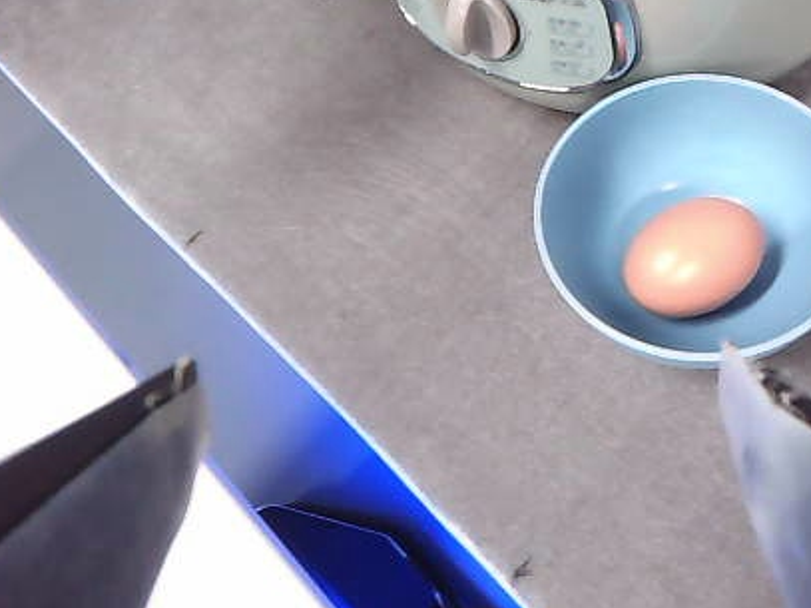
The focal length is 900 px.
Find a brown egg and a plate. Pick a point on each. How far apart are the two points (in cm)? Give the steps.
Brown egg: at (696, 258), depth ≈ 33.8 cm
Plate: at (614, 164), depth ≈ 37.3 cm
Gap across the image ≈ 4.5 cm
Depth gap = 37.3 − 33.8 = 3.5 cm
Straight-line distance = √(gap across the image² + depth gap²) = √(4.5² + 3.5²) = 5.7 cm
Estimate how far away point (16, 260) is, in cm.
44.9
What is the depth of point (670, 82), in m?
0.354
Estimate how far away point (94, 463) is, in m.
0.097
